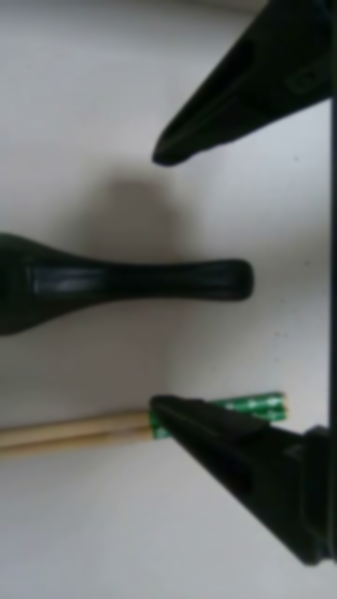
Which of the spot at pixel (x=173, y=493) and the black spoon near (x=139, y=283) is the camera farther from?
the spot at pixel (x=173, y=493)
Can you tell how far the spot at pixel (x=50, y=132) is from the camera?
about 157mm
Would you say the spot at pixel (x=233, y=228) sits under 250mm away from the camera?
yes
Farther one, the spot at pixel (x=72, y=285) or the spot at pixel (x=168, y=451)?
the spot at pixel (x=168, y=451)
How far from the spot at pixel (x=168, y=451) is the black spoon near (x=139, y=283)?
about 100mm
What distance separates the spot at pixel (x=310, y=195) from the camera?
about 184mm
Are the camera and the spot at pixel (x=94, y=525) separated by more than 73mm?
yes
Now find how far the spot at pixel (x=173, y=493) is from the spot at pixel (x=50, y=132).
about 209mm
